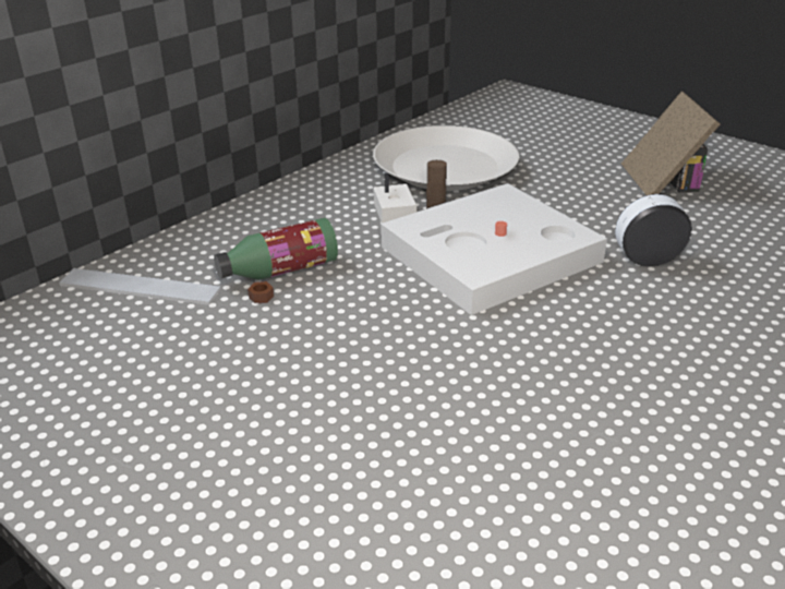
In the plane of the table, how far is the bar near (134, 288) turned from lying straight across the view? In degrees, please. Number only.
13
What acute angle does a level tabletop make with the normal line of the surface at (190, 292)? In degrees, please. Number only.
89
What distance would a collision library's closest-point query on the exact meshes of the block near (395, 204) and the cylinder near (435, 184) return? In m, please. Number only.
0.020
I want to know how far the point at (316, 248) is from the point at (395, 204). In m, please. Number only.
0.164
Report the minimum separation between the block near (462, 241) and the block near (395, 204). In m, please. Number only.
0.033
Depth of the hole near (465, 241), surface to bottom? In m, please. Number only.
0.006
